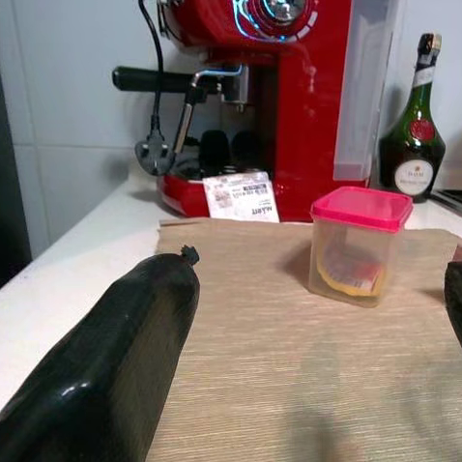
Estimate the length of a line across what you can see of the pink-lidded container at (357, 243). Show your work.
Actual span ≈ 5.7 cm
Edges: (312, 234), (396, 251)
Apparent span = sqrt((396 - 312)^2 + (251 - 234)^2) = 86 px
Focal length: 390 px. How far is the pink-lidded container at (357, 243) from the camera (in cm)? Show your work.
Depth = focal length * actual span / apparent span = 390 * 5.7 / 86 = 25.8 cm
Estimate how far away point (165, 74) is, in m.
0.457
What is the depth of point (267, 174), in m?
0.436
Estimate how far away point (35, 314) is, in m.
0.234
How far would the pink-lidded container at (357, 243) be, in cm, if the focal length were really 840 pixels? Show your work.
Depth = focal length * actual span / apparent span = 840 * 5.7 / 86 = 55.7 cm
